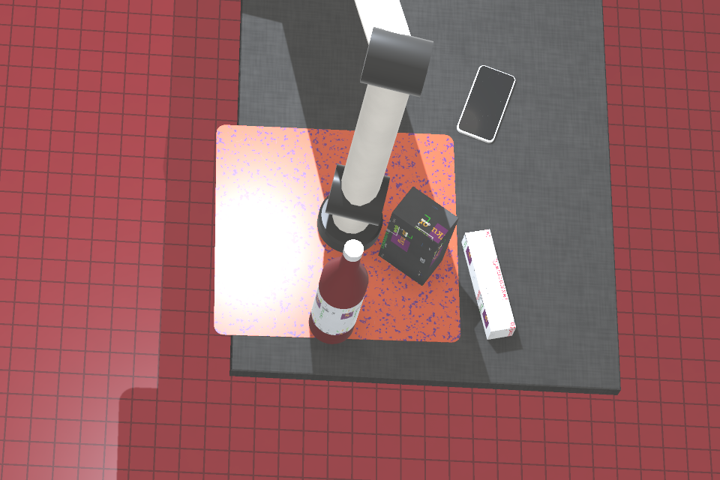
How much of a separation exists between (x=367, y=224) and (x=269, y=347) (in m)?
0.266

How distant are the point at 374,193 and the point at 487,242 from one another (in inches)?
9.98

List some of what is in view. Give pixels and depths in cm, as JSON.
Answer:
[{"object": "phone", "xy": [486, 104], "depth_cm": 392.7}]

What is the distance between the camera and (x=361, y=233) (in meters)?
3.763

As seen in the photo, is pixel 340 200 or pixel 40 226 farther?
pixel 40 226

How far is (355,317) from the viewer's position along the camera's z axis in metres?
3.648

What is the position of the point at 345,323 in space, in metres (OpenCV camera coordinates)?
(-0.024, 0.135, 3.636)

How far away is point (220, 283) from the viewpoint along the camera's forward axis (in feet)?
12.240

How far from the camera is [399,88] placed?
3248mm

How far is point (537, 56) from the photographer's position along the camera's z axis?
3990mm

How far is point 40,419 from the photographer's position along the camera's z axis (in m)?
4.555

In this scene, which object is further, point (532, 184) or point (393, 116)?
point (532, 184)

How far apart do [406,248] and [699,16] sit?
169.6 centimetres

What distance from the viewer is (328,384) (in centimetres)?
466.6

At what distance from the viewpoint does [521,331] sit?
148.25 inches

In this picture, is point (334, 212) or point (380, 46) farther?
point (334, 212)

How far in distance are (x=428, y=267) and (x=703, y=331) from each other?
50.79 inches

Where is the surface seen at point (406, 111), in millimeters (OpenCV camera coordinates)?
(82, -224, 3911)
